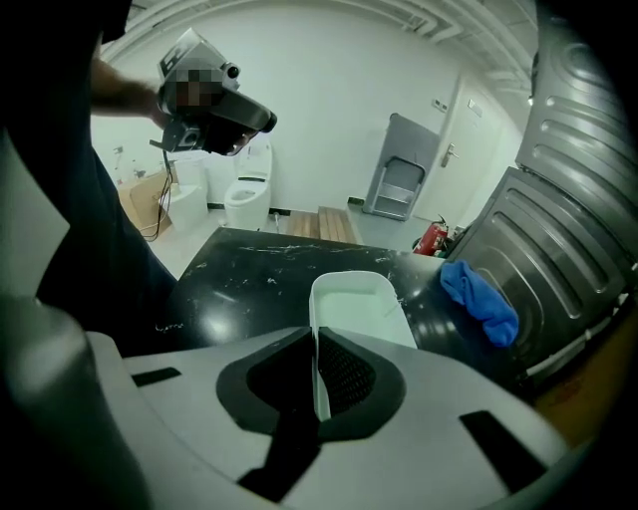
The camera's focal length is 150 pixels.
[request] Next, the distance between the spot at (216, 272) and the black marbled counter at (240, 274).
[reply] roughly 2.7cm
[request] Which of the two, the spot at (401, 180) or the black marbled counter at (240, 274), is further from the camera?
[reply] the spot at (401, 180)
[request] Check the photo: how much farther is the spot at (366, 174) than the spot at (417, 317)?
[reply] roughly 148.5cm
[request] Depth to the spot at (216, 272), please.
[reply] roughly 14.0cm
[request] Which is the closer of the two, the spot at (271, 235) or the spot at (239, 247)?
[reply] the spot at (239, 247)
